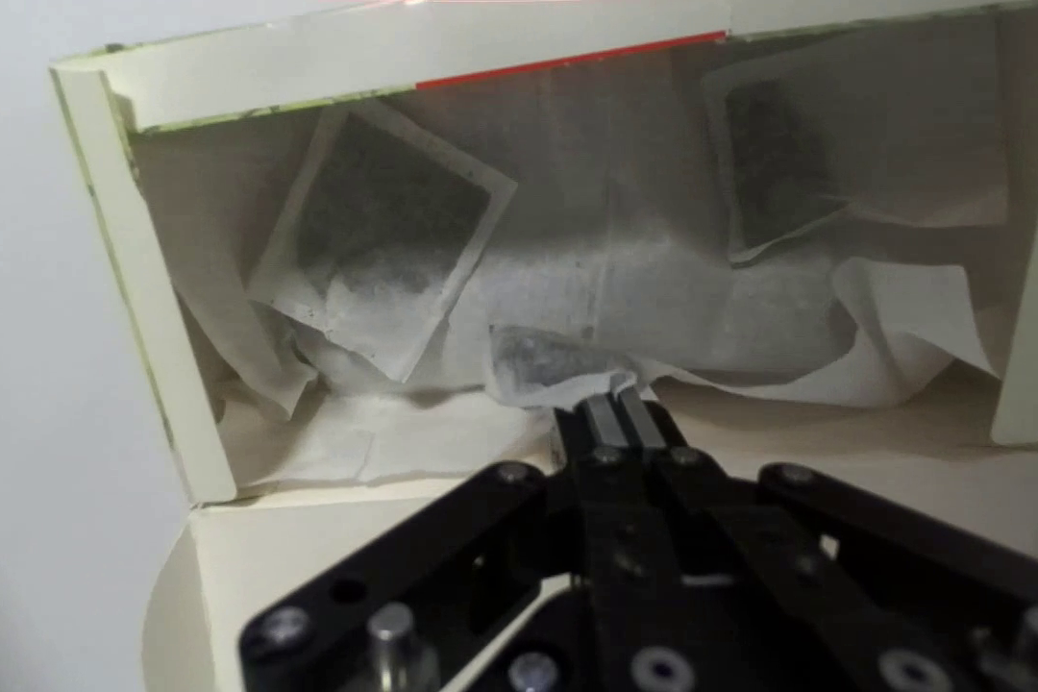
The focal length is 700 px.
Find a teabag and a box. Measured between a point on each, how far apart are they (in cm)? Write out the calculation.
Teabag: pixel (395, 203), depth ≈ 21.9 cm
Box: pixel (182, 87), depth ≈ 16.4 cm
Gap in the image plane ≈ 4.5 cm
Depth gap = 21.9 - 16.4 = 5.5 cm
Straight-line distance = √(gap in the image plane² + depth gap²) = √(4.5² + 5.5²) = 7.1 cm
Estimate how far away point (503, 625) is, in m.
0.12
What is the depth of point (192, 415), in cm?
19.8
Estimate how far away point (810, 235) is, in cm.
21.3
